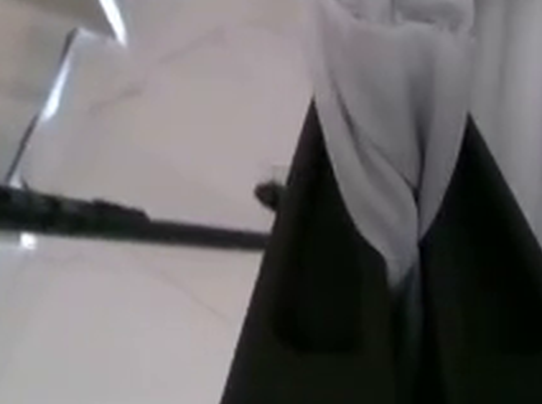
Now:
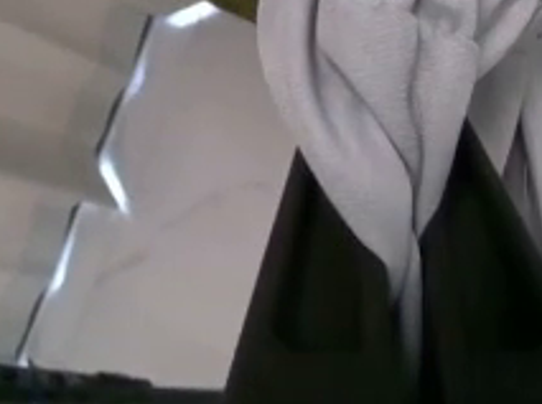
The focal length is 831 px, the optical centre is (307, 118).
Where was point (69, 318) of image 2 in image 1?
[63, 144]
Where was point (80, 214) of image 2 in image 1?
[76, 41]
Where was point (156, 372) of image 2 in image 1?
[152, 204]
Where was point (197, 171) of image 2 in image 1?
[200, 6]
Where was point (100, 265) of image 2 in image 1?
[95, 94]
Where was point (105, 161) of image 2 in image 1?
out of view
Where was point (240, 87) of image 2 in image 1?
out of view
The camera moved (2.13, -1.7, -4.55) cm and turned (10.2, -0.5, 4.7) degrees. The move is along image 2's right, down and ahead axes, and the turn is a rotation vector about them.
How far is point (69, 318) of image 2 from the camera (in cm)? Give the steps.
In image 1: (63, 144)
Lens distortion: small
Without the rotation = (63, 144) rotated by (-10.2, 0.5, -4.7) degrees = (74, 314)
Shift in x = 74 - 69 = 5 px, too small to triangulate
Depth by eye: about 155.6 cm
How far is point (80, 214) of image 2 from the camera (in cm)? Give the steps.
In image 1: (76, 41)
Lens distortion: small
Without the rotation = (76, 41) rotated by (-10.2, 0.5, -4.7) degrees = (84, 208)
Shift in y = 208 - 214 = -6 px, too small to triangulate
Depth by eye: about 161.5 cm
